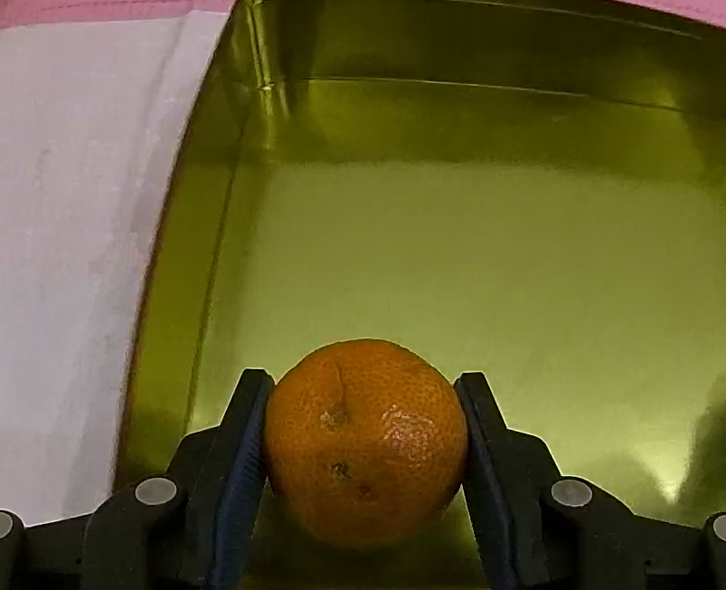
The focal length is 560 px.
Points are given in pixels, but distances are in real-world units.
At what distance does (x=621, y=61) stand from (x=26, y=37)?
273 mm

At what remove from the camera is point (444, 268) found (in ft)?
0.561

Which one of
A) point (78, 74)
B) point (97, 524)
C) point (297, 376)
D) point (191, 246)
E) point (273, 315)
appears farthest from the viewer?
point (78, 74)

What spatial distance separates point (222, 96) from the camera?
0.485ft

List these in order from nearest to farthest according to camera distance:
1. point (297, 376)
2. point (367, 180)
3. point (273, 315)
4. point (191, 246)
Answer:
point (297, 376), point (191, 246), point (273, 315), point (367, 180)

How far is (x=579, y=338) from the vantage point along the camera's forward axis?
0.161 metres

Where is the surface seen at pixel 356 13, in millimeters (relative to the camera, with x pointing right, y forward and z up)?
(-2, 163, 90)

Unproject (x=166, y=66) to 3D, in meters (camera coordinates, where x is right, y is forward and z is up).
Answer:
(-0.082, 0.208, 0.093)

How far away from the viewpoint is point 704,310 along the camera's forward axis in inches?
6.47

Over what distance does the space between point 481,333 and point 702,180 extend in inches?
4.58

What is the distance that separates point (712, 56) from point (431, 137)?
117mm

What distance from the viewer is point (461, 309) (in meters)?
0.165

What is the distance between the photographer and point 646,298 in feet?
0.547

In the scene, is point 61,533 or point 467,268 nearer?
point 61,533

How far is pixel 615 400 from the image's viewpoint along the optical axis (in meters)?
0.152

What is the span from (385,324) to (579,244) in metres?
0.071

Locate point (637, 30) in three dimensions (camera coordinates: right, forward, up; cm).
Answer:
(9.7, 16.3, 9.1)

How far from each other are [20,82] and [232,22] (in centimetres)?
13.2

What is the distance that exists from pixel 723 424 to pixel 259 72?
7.60 inches

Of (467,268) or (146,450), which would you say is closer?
(146,450)

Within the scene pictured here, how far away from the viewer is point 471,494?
9.8 centimetres

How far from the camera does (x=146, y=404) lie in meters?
0.112

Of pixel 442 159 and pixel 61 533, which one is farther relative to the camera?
pixel 442 159
